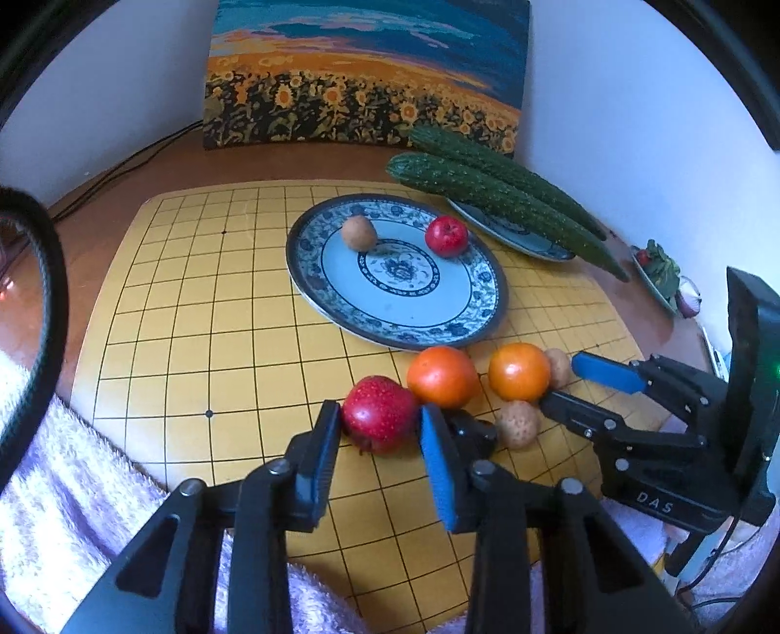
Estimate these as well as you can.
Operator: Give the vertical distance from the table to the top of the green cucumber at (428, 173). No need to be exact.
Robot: It reaches 2 inches.
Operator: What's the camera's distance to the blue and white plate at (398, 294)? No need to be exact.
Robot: Roughly 7 inches from the viewpoint.
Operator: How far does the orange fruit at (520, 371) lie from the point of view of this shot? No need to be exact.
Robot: 5 inches, roughly.
